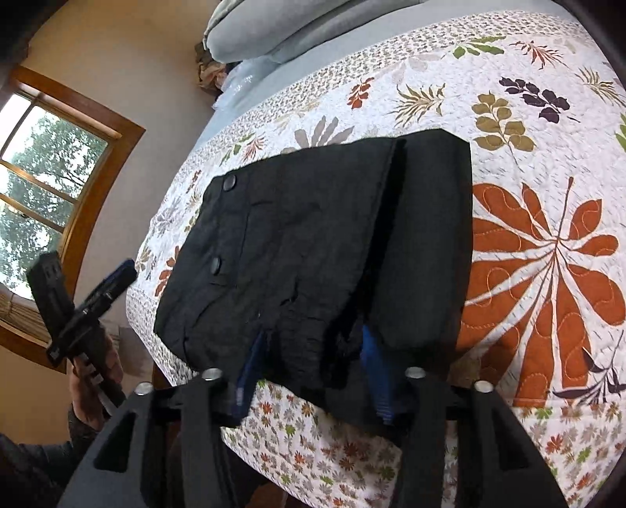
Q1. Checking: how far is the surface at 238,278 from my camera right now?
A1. Its depth is about 18.6 cm.

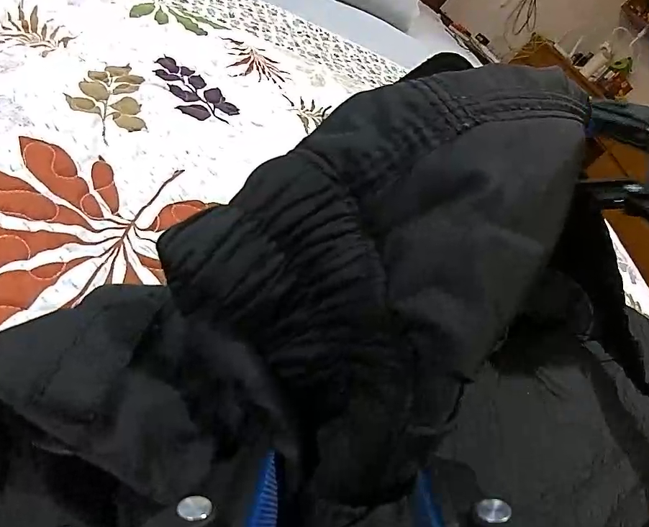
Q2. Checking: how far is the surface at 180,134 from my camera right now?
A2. Its depth is about 24.5 cm.

